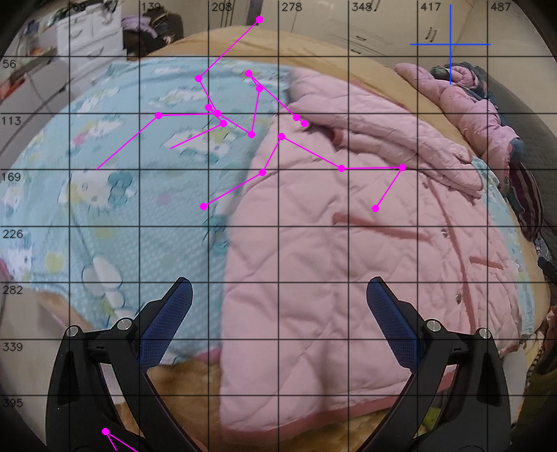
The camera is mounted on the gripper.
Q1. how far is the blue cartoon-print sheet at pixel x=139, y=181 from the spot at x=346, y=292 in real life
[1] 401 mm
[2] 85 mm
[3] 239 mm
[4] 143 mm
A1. [3] 239 mm

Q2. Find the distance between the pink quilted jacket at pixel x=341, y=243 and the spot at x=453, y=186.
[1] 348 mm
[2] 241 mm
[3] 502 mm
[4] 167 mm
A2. [1] 348 mm

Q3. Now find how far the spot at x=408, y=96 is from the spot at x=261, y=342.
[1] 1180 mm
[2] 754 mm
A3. [1] 1180 mm

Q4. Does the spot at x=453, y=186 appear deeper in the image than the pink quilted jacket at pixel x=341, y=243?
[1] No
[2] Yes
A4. [2] Yes

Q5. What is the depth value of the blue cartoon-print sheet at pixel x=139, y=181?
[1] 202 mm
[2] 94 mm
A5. [1] 202 mm

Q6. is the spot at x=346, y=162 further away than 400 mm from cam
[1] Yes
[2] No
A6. [2] No

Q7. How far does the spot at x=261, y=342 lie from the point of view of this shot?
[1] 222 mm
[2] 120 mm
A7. [2] 120 mm

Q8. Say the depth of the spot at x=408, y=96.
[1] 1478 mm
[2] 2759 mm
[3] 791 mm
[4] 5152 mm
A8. [3] 791 mm

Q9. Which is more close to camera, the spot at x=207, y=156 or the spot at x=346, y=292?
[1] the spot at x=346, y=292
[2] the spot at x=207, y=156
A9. [1] the spot at x=346, y=292

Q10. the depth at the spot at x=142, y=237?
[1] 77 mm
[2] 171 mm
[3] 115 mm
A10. [2] 171 mm

